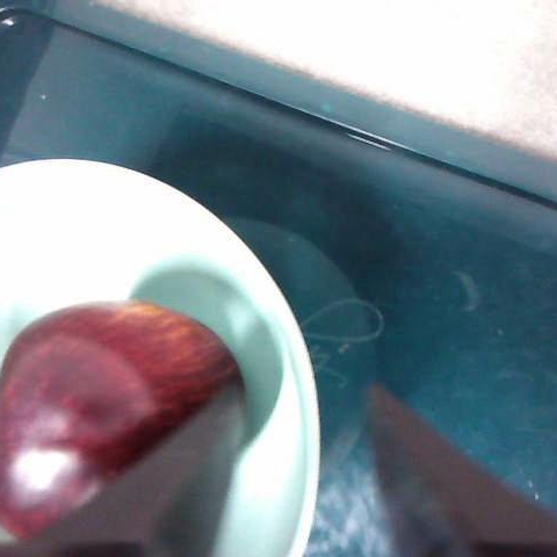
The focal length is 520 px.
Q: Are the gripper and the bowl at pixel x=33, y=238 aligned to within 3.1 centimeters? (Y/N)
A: N
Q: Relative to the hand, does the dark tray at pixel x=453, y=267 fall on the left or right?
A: Right for the dark tray.
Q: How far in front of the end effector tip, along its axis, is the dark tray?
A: 3.8 centimeters more.
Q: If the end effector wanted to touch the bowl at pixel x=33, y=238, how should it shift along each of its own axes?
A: Move 6.8 centimeters left, 3.3 centimeters up and 2.3 centimeters forward.
